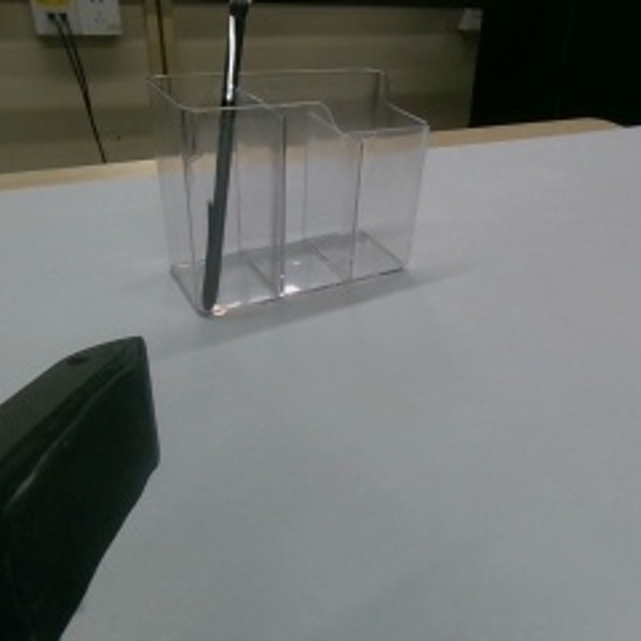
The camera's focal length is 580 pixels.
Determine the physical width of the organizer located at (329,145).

My estimate is 12.9 cm.

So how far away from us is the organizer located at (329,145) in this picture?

About 26.9 cm from the camera.

